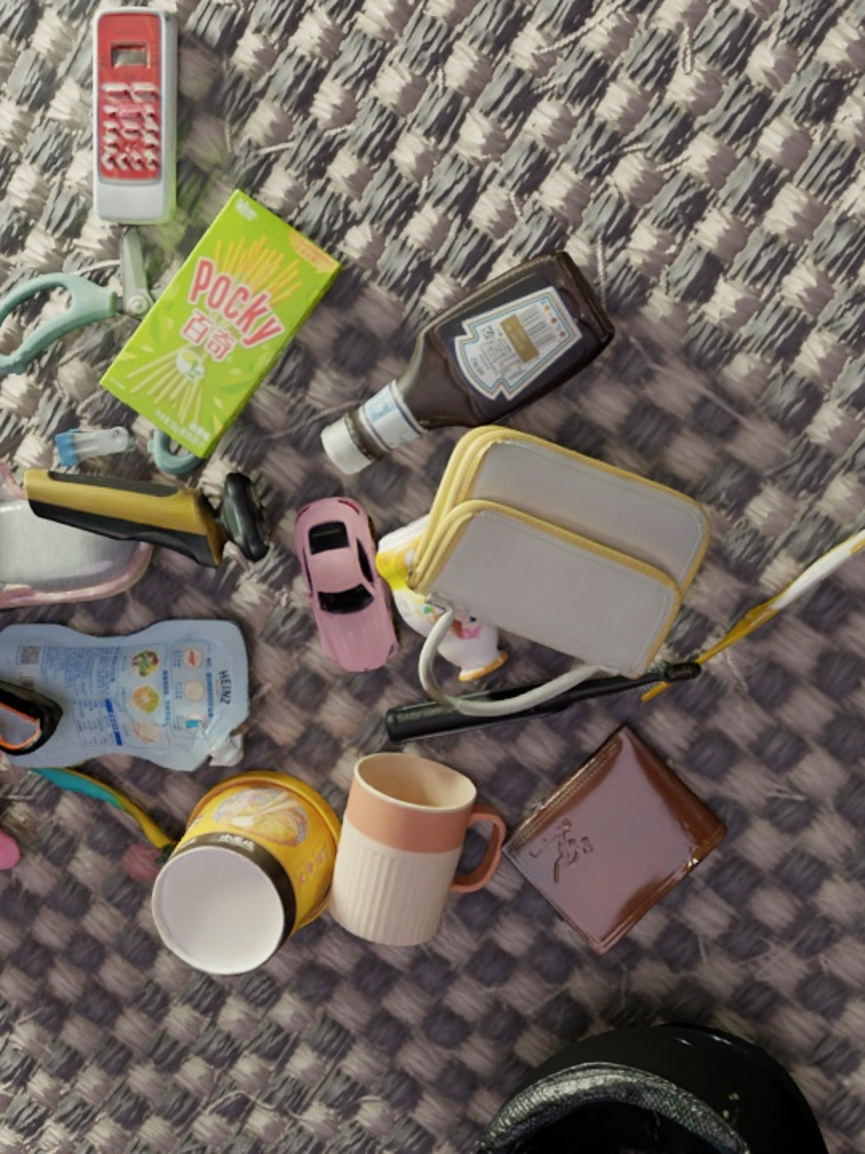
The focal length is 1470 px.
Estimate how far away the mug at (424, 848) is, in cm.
100.2
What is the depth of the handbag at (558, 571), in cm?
90.8
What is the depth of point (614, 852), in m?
0.963
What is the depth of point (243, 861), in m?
0.955
